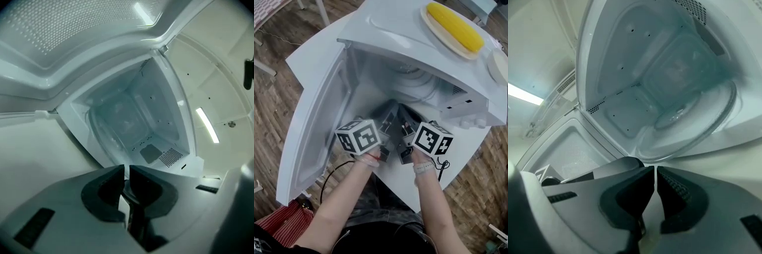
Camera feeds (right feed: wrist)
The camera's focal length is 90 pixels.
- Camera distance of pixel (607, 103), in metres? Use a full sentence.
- The camera is separated from pixel (607, 103) by 0.270 metres.
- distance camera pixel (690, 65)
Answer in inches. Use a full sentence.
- The range from the camera to pixel (690, 65) is 8.0 inches.
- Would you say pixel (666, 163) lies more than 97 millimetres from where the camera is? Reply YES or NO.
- YES
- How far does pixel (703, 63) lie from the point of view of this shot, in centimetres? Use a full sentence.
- The range from the camera to pixel (703, 63) is 17.3 centimetres.
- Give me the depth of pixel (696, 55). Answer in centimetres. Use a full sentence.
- Pixel (696, 55) is at a depth of 17.3 centimetres.
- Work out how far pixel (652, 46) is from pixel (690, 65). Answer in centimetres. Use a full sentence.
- As the crow flies, pixel (652, 46) to pixel (690, 65) is 13.1 centimetres.
